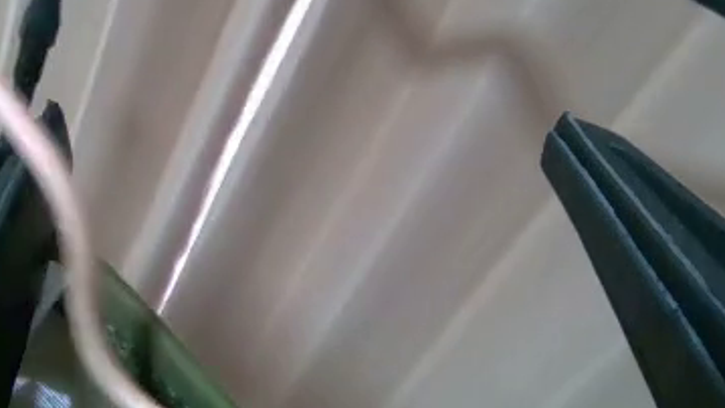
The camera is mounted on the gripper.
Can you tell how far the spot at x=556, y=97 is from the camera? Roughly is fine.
Approximately 51 centimeters
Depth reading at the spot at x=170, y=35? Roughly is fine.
Approximately 65 centimeters
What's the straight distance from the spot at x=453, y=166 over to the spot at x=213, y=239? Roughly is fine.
Approximately 32 centimeters
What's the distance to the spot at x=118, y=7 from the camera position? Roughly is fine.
Approximately 67 centimeters
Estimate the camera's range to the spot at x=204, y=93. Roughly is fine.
Approximately 66 centimeters
